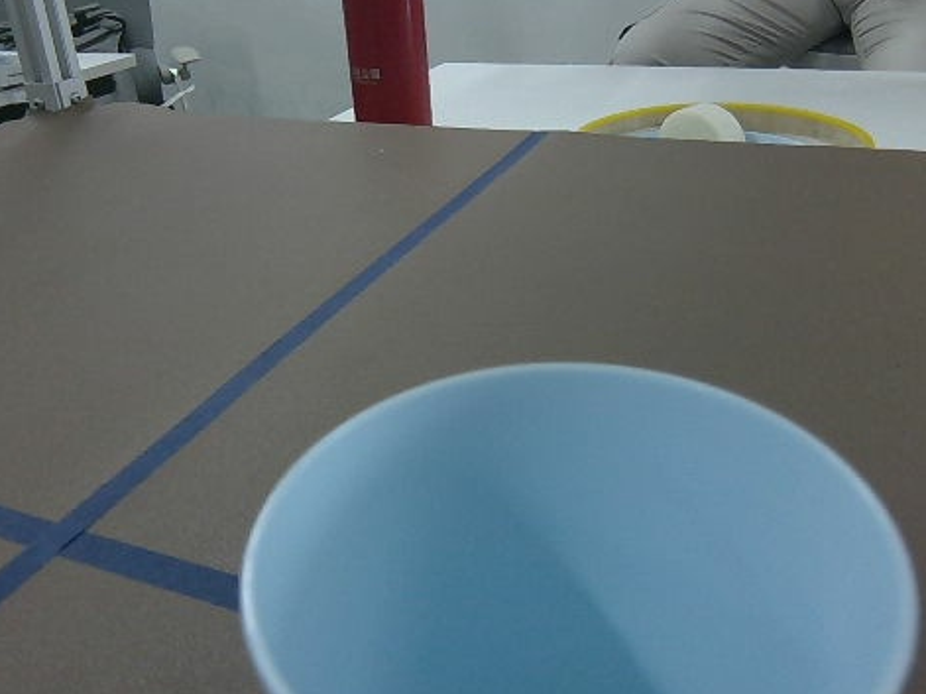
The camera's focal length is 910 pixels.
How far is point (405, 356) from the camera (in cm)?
33.1
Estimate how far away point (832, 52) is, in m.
1.423
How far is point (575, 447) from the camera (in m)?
0.144
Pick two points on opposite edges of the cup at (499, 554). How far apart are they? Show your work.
True size ≈ 8.0 cm
Edges: (246, 554), (905, 554)
Size in pixels = 905 − 246 = 659 px
